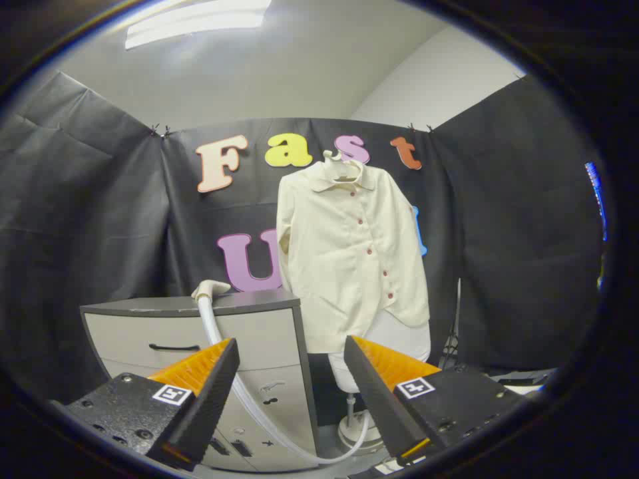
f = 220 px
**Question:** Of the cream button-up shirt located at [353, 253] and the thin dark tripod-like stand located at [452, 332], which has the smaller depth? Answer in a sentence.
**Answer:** From the camera's viewpoint, the closer of the cream button-up shirt located at [353, 253] and the thin dark tripod-like stand located at [452, 332] is the cream button-up shirt.

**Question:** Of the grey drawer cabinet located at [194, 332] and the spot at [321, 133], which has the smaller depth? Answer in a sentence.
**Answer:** From the camera's viewpoint, the closer of the grey drawer cabinet located at [194, 332] and the spot at [321, 133] is the grey drawer cabinet located at [194, 332].

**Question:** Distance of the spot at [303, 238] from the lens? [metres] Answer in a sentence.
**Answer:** Measured from the camera, the spot at [303, 238] is 0.558 metres away.

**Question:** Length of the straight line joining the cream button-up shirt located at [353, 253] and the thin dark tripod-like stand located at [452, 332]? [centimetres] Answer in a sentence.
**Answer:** A string stretched from the cream button-up shirt located at [353, 253] to the thin dark tripod-like stand located at [452, 332] would measure 102.4 centimetres.

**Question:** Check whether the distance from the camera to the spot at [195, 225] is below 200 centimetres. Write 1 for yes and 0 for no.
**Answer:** 1

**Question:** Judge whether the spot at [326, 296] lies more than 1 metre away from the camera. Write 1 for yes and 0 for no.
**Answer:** 0

